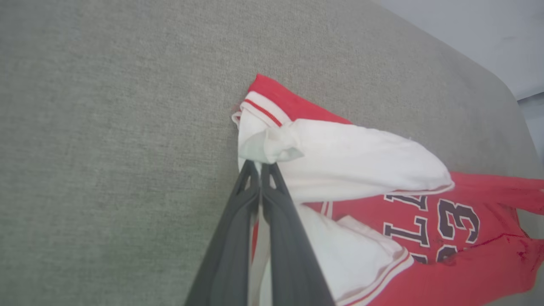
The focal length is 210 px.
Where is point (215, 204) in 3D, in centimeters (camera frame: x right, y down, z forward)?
(-3.8, 4.1, 14.4)

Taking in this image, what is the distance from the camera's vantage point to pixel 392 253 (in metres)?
0.175

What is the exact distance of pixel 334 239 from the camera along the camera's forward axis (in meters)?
0.154

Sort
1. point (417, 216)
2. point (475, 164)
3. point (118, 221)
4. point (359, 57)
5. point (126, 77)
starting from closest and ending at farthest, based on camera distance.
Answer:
point (118, 221), point (126, 77), point (417, 216), point (359, 57), point (475, 164)

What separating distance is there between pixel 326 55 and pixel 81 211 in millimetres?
244

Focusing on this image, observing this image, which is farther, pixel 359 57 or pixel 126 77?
pixel 359 57

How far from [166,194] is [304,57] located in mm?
178

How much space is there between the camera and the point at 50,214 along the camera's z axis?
0.366ft

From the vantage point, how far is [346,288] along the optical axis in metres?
0.150

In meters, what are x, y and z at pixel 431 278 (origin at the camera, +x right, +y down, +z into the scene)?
(0.154, 0.128, 0.192)

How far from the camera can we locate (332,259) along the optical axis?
0.490 feet

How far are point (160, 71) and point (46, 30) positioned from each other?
81mm

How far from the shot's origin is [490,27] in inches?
21.20

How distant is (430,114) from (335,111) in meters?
0.157

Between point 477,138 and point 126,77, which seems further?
point 477,138

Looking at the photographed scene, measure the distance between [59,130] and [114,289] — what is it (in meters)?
0.101

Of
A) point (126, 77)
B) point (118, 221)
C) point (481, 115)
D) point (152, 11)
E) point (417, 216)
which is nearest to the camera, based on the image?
point (118, 221)

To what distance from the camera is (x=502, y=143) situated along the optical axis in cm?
33.2

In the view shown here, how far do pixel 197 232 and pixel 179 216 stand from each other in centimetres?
1.6

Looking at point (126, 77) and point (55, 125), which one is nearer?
point (55, 125)

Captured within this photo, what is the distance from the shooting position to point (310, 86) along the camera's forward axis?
20.5 centimetres

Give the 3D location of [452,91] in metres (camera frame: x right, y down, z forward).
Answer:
(0.282, -0.084, 0.314)

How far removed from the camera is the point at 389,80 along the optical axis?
25.5 cm
